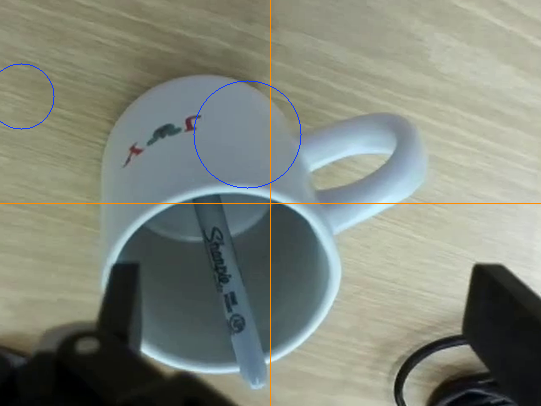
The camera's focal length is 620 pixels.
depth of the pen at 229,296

9.9 inches

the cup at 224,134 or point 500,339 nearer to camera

point 500,339

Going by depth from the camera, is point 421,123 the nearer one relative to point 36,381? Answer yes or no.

no

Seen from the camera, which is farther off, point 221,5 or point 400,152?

point 221,5

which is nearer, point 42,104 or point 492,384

point 42,104

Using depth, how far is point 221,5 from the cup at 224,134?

3.0 inches

